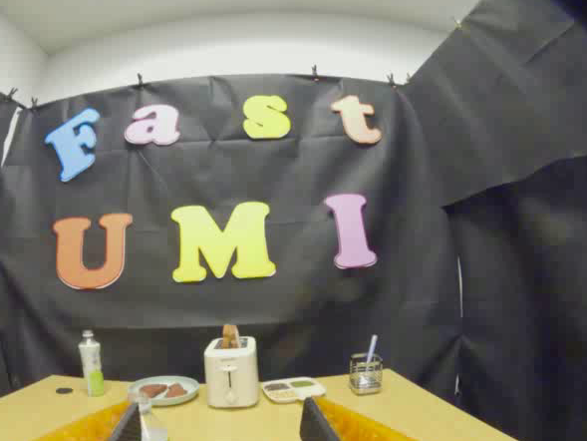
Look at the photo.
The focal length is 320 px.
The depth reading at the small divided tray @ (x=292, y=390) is 28 in.
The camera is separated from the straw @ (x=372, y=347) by 31 in.
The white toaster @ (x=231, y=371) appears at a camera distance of 25 in.
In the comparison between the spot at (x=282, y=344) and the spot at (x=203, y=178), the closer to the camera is the spot at (x=282, y=344).
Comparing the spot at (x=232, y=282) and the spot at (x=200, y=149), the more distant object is the spot at (x=200, y=149).
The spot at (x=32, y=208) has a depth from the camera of 36 in.
